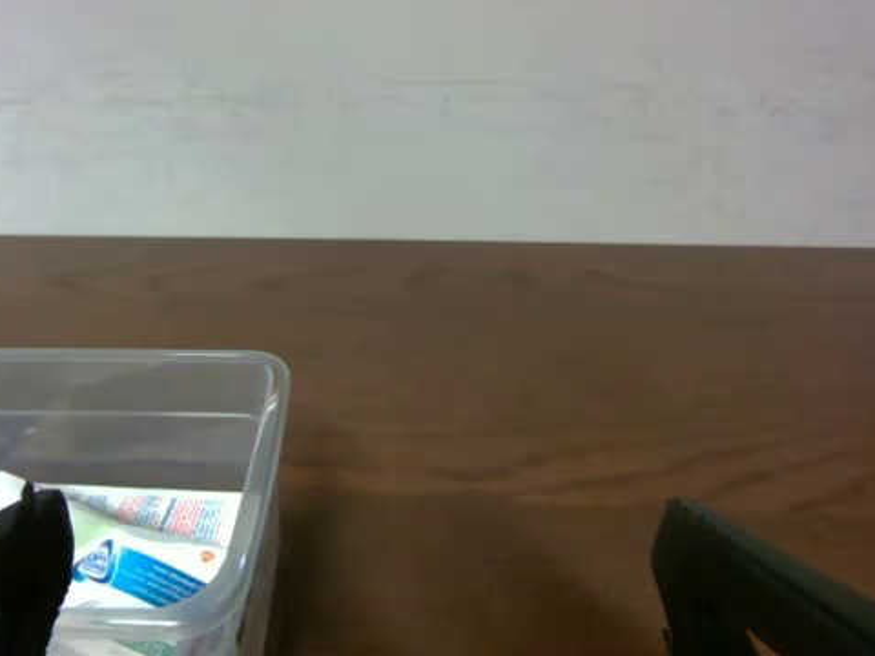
Exercise: find the lateral displacement from the fingertips to the container seen at <97, 418>.
[A] left by 13.0 centimetres
[B] right by 13.0 centimetres
[A]
What is the depth gap between the gripper fingertips and the container seen at <97, 418>, along the approach direction only?
[A] 17.1 centimetres
[B] 8.7 centimetres
[A]
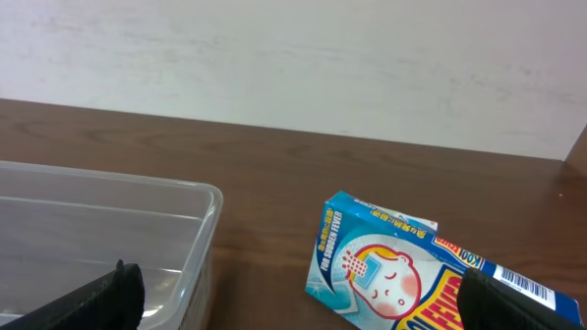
Exercise: find the lateral displacement from the fingertips to the box seen at <386, 269>.
[A] left by 6.3 centimetres
[B] right by 6.3 centimetres
[B]
What is the depth gap between the gripper fingertips and the box seen at <386, 269>, along the approach direction only?
[A] 5.4 centimetres
[B] 11.3 centimetres
[C] 23.7 centimetres
[D] 2.6 centimetres
[B]
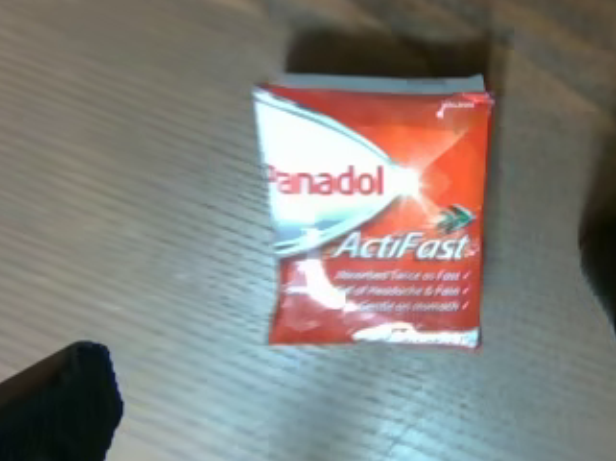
Exercise: find the lateral displacement from the fingertips to the red Panadol pack seen at <373, 141>. Use cm.
Left by 0.6 centimetres.
What is the depth gap between the gripper fingertips and the red Panadol pack seen at <373, 141>, along the approach direction only?
[A] 39.3 centimetres
[B] 9.7 centimetres
[C] 79.1 centimetres
[D] 19.6 centimetres
[B]
